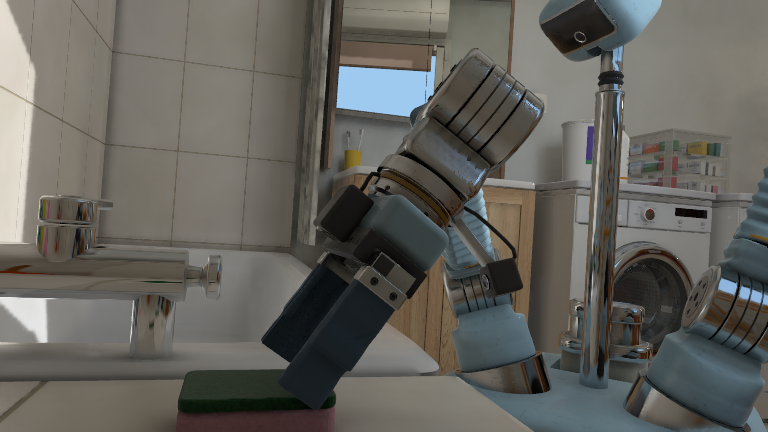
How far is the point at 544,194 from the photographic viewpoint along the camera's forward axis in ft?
6.65

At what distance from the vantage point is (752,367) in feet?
2.42

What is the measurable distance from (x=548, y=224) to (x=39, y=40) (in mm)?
1695

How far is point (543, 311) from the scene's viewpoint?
1.98 metres

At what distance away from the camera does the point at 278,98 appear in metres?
2.13

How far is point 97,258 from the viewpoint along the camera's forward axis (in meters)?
0.45

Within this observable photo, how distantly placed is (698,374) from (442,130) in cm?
61.9

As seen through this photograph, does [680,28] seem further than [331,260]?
Yes

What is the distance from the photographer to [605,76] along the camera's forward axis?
0.95 metres

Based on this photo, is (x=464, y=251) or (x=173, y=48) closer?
(x=464, y=251)

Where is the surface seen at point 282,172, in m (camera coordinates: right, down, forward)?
(-0.414, -0.178, 2.135)

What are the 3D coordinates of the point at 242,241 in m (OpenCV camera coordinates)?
(-0.566, 0.102, 2.092)

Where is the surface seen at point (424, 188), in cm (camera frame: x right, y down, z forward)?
(2.7, -1.8, 35.0)

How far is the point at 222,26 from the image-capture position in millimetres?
2074

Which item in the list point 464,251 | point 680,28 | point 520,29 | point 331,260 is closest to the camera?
point 331,260

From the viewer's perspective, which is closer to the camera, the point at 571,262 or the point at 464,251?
the point at 464,251

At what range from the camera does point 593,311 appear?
938 mm

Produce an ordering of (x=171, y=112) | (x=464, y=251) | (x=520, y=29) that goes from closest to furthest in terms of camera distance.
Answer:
(x=464, y=251) < (x=171, y=112) < (x=520, y=29)

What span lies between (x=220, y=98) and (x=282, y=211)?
0.51m

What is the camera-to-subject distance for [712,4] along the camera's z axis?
8.977 ft

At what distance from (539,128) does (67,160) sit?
1917 mm

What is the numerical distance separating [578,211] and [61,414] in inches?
68.54

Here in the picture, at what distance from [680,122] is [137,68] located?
2.55m
